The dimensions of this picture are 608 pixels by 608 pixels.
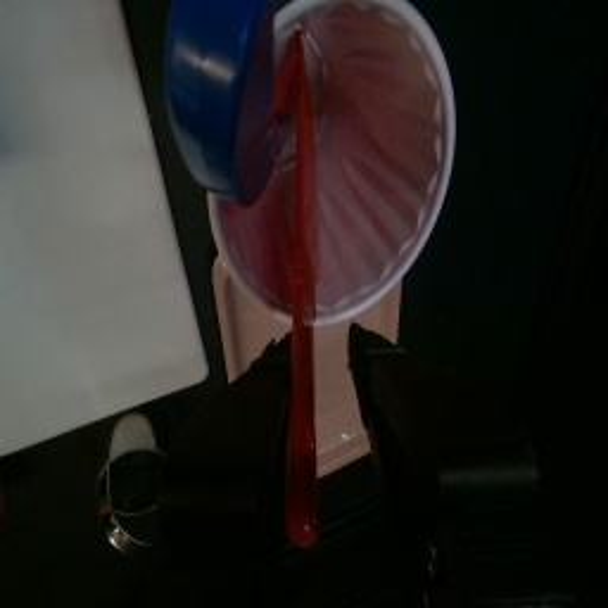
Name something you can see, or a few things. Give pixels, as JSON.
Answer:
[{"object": "red toy knife", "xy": [298, 333]}]

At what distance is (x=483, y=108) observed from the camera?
11.51 inches

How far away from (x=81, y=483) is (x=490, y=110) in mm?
416

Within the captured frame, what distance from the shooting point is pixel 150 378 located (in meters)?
0.296

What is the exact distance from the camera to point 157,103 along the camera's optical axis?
0.713ft

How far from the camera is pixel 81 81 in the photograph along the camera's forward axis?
0.651 ft

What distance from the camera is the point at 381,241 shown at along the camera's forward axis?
7.02 inches

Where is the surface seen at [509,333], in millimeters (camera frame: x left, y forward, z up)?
(-238, 433, -25)

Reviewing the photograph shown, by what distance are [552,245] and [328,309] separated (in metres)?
0.334

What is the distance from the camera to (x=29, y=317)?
0.798ft

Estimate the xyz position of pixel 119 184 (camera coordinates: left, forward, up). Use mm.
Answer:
(114, 226, 55)

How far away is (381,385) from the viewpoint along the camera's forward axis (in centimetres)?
10.5

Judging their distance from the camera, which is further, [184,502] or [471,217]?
[471,217]

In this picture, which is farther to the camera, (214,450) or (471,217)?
(471,217)

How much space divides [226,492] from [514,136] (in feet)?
1.111

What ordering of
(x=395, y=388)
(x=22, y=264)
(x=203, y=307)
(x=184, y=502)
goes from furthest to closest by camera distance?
(x=203, y=307) → (x=22, y=264) → (x=395, y=388) → (x=184, y=502)

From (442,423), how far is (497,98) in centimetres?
28.5

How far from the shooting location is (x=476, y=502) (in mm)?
70
